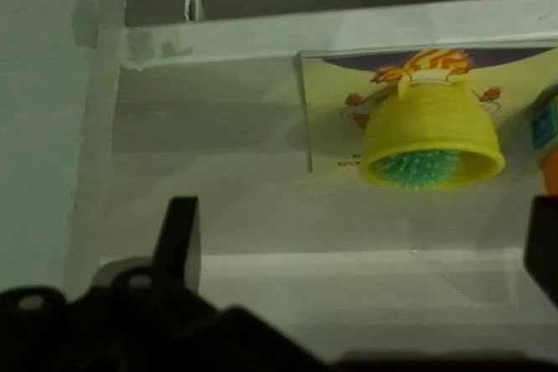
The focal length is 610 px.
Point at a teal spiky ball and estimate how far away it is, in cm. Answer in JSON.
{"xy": [417, 170], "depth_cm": 26.1}
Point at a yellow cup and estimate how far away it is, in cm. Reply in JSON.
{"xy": [432, 117], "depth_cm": 24.5}
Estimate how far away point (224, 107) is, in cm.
28.1
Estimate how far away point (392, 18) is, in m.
0.24
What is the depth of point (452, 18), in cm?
23.5
